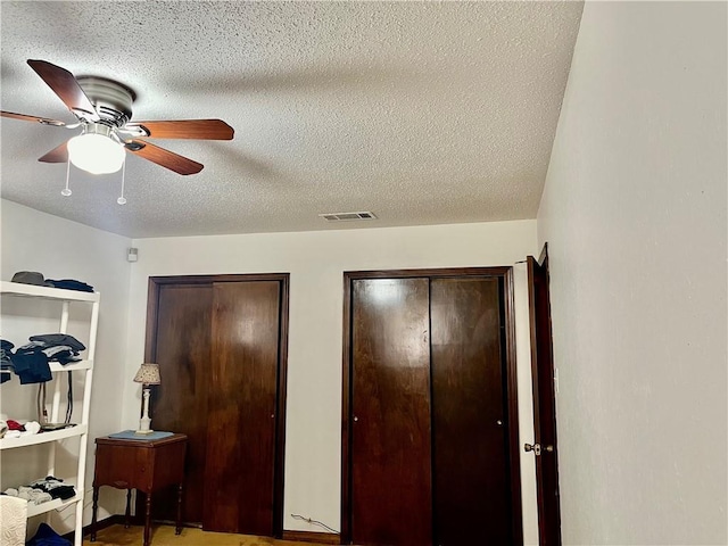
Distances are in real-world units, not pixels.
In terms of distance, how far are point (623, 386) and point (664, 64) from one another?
67cm

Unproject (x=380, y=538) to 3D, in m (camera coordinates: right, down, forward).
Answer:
(0.12, 1.99, 3.93)

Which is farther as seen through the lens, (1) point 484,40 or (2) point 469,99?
(2) point 469,99

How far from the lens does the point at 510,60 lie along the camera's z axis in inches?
69.9

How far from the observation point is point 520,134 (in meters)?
2.40

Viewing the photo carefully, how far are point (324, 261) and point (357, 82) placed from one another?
2521mm

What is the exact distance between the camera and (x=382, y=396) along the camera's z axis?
4055mm

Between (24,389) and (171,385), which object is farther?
(171,385)

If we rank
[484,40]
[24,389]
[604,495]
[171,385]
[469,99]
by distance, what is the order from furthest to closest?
1. [171,385]
2. [24,389]
3. [469,99]
4. [484,40]
5. [604,495]

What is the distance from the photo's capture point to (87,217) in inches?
157

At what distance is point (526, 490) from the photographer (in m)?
3.71

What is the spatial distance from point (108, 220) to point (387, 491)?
2996 mm

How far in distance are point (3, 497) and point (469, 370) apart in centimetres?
295

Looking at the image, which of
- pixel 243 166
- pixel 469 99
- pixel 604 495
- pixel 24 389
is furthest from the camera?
pixel 24 389

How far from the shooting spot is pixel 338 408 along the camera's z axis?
413 cm

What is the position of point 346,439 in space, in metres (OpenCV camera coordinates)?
(-0.14, 1.29, 4.06)

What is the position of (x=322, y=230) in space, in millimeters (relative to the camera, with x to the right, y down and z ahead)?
(-348, -358, 4391)

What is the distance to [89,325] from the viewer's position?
4195 mm

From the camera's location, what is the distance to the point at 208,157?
272 cm

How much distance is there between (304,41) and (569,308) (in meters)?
1.37

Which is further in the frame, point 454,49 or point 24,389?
point 24,389

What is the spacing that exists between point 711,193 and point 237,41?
57.9 inches

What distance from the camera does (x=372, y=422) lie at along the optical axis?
4051 millimetres
